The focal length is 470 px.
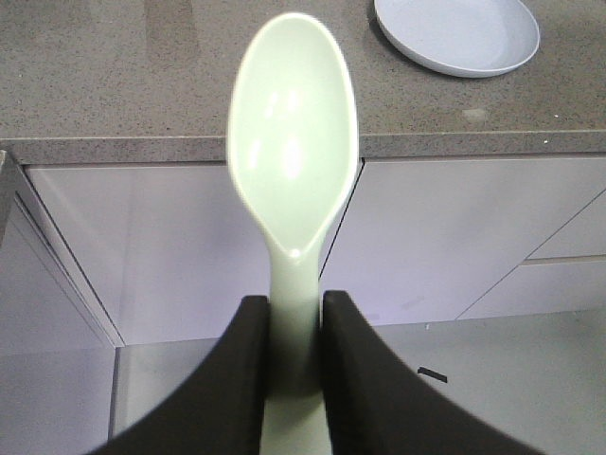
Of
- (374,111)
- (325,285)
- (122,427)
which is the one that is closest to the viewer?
(374,111)

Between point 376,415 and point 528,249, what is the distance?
2.999 ft

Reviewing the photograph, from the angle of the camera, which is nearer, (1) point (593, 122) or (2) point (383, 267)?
(1) point (593, 122)

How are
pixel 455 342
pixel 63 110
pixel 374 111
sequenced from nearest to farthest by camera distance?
1. pixel 63 110
2. pixel 374 111
3. pixel 455 342

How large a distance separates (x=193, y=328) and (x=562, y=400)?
1.000 m

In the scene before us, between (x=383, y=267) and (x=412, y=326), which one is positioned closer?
(x=383, y=267)

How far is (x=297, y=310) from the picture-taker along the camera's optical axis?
11.4cm

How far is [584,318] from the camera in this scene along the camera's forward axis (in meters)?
1.401

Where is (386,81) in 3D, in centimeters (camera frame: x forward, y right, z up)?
(58.5, 11.8, 15.4)

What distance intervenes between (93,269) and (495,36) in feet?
2.259

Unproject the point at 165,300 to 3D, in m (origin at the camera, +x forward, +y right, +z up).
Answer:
(0.874, -0.238, -0.178)

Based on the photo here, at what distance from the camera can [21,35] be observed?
55.7 centimetres

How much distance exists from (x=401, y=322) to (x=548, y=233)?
46.6cm

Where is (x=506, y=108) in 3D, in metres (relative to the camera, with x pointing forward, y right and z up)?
(0.580, 0.264, 0.120)

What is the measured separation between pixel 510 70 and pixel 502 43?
4.8 cm

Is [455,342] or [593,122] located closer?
[593,122]

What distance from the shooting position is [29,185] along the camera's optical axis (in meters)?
0.551

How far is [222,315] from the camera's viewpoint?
0.975 meters

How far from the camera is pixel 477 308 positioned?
1.146 metres

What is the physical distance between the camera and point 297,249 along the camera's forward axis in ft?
0.377

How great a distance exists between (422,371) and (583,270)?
47.7 cm

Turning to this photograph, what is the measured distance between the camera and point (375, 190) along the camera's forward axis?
64.5cm

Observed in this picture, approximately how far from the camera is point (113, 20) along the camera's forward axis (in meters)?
0.590
